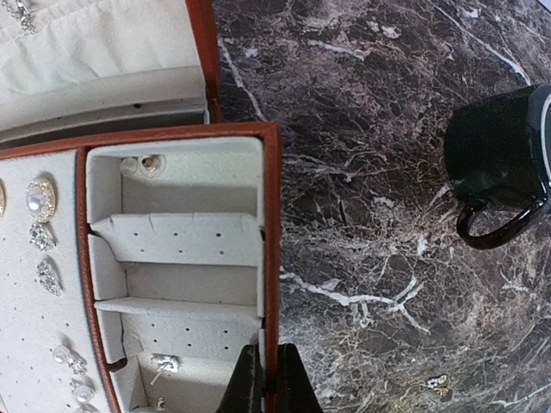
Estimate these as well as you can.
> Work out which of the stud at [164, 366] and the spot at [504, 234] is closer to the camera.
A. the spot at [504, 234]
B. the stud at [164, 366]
B.
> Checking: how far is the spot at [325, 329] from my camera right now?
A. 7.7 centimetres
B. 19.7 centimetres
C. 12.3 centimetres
B.
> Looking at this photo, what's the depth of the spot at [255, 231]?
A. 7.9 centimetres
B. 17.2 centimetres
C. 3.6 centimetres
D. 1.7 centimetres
A.
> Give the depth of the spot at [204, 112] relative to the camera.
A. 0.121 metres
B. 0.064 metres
A.
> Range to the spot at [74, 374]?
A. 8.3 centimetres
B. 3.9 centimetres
A.
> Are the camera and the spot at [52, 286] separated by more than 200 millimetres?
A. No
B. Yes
A.
